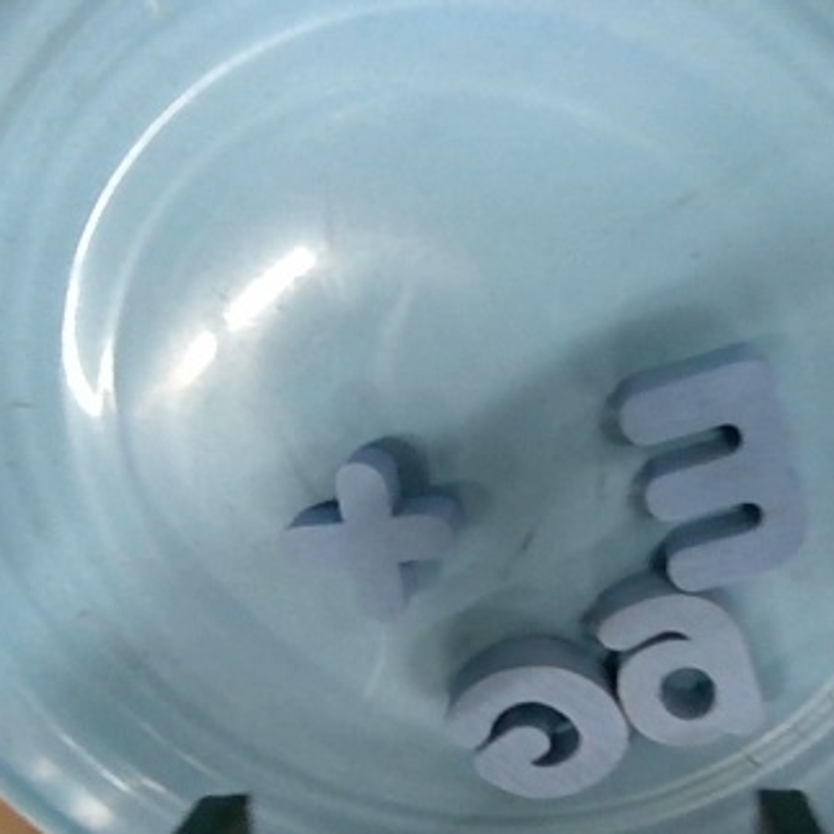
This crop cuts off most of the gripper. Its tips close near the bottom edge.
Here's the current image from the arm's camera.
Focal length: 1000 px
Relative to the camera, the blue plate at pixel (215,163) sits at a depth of 15.1 cm.
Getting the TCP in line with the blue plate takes 4.3 cm to the left and 10.5 cm up.
